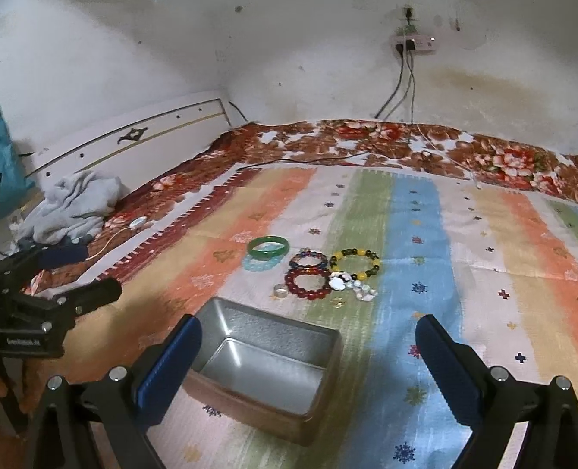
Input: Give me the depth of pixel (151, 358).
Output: About 7.3 cm
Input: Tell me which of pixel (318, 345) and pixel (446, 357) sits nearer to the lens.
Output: Pixel (446, 357)
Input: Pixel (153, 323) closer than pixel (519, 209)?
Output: Yes
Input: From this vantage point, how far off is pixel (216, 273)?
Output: About 41.5 cm
